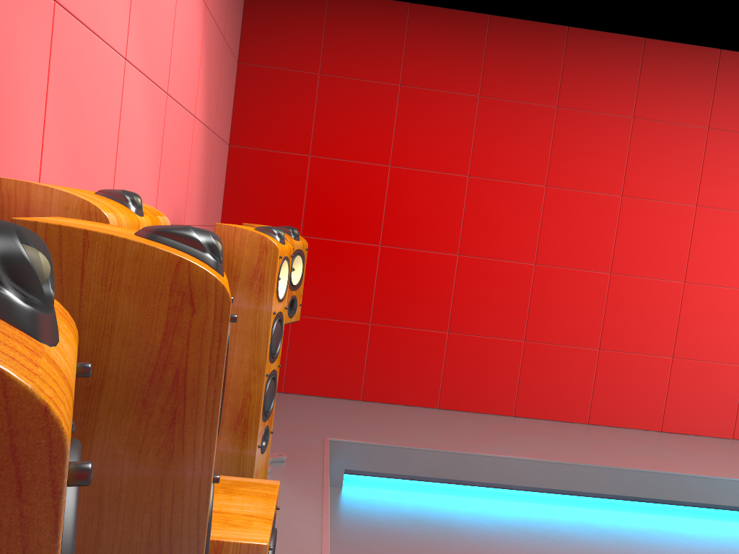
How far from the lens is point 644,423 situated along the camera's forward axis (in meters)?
4.22

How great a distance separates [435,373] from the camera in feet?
13.5

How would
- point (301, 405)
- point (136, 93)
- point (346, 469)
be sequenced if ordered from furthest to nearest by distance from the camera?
1. point (301, 405)
2. point (346, 469)
3. point (136, 93)

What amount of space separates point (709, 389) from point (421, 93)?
2712 mm

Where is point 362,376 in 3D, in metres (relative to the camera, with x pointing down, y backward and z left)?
(0.63, -4.08, 0.04)

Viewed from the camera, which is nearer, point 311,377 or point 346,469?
point 346,469

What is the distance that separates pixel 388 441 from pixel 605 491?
3.88 ft

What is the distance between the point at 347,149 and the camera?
3963 millimetres

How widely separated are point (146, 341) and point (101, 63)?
1322mm

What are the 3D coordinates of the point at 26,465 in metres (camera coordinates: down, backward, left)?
(0.07, -0.22, 0.12)

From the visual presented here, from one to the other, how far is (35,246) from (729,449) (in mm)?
4561

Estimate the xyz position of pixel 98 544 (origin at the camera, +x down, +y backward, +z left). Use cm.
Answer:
(30, -71, 30)

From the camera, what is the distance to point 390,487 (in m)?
3.38

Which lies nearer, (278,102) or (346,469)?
(346,469)

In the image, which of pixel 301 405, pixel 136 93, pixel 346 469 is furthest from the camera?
pixel 301 405

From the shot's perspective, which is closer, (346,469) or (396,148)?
(346,469)

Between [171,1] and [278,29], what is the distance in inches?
64.4

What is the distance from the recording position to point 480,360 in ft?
13.5

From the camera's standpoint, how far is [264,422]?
224cm

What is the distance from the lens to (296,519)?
7.68ft

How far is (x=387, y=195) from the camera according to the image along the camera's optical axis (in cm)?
400

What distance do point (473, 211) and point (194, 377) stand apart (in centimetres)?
348

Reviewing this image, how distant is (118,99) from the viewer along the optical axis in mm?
1907
